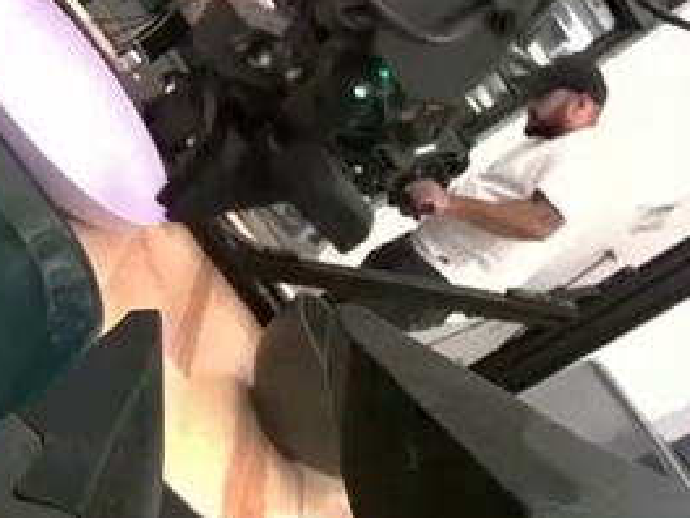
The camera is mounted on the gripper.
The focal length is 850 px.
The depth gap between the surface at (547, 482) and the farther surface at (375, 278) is 29.3 in.
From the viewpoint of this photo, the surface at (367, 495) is 3.7 in away.
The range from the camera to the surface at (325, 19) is 18.3 in.
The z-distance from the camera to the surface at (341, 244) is 18.6 in.
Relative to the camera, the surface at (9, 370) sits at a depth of 14.9 in.
